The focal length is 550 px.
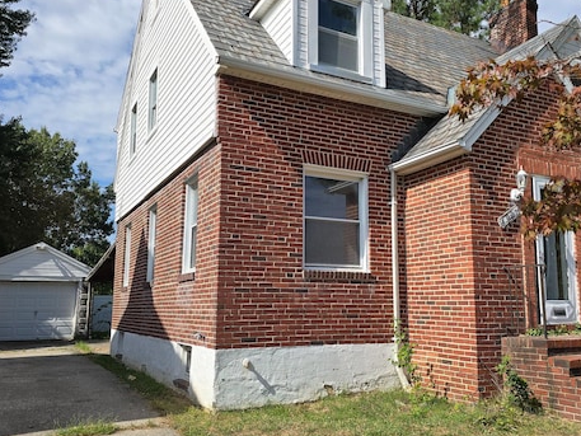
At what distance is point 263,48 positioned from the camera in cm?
882

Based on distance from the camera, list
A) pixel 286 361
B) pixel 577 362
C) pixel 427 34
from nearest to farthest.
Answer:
1. pixel 577 362
2. pixel 286 361
3. pixel 427 34

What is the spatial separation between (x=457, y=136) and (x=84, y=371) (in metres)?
9.08

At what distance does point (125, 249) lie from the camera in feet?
48.4

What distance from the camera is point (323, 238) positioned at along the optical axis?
862 cm

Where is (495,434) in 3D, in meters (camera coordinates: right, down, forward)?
(2.25, 2.38, 5.90)

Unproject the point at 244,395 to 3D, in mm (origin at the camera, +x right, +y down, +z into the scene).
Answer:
(-614, 2409, 7464)

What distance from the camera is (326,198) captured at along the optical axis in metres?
8.78

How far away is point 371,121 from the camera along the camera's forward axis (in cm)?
911

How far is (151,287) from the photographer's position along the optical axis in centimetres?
1158

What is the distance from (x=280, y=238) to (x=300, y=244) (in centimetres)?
34

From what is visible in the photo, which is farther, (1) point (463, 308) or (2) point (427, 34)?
(2) point (427, 34)

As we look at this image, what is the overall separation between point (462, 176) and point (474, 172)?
19cm

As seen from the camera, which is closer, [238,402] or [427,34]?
[238,402]

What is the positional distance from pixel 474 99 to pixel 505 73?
0.90 feet

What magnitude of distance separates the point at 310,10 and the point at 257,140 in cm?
245

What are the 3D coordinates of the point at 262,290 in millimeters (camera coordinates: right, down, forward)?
(-391, 1029, 7835)

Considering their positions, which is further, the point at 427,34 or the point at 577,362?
the point at 427,34

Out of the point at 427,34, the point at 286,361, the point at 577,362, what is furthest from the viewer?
the point at 427,34

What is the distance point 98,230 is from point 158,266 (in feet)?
123

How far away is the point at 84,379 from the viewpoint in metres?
10.8

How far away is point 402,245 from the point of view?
29.0 ft

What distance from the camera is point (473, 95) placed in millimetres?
3872
